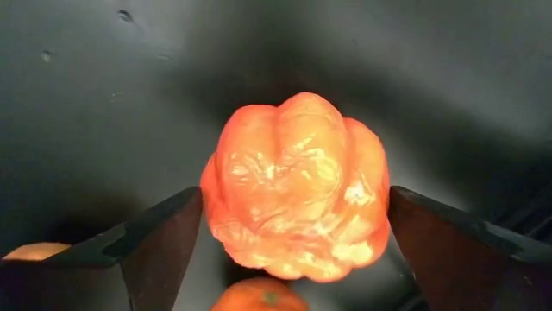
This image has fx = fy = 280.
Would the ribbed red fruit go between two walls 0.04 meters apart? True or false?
false
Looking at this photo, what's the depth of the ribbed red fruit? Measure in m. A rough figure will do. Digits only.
0.09
